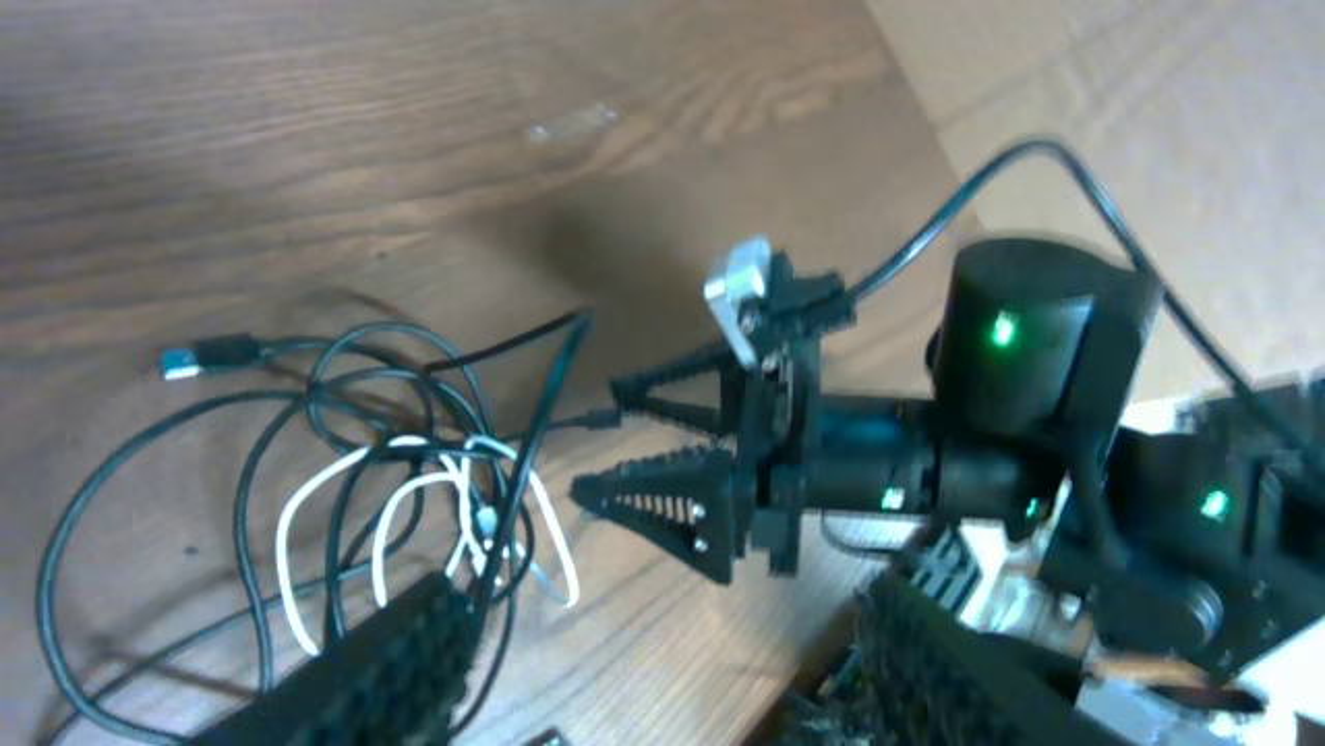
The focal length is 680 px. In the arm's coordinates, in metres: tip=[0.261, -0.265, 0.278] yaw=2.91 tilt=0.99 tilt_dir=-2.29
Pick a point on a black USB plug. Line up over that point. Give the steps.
Black USB plug: pixel (228, 353)
Going straight down, the gripper lands at: (309, 627)
Offset right in the picture ≈ -0.059 m
Offset up in the picture ≈ 0.122 m
Picture right, in the arm's axes = (cos(yaw), sin(yaw)) = (cos(2.91), sin(2.91)) = (-0.973, 0.230)
Picture up, in the arm's axes = (-sin(yaw), cos(yaw)) = (-0.230, -0.973)
Move = offset right * picture right + offset up * picture up = -0.059 * (-0.973, 0.230) + 0.122 * (-0.230, -0.973) = (0.029, -0.132) m
Goal = tip + move = (0.261, -0.265) + (0.029, -0.132) = (0.290, -0.397) m
Length of the move = sqrt(0.029^2 + (-0.132)^2) = 0.135 m
Lined up before the move (within 0.02 m)? 0.135 >= 0.02, so no
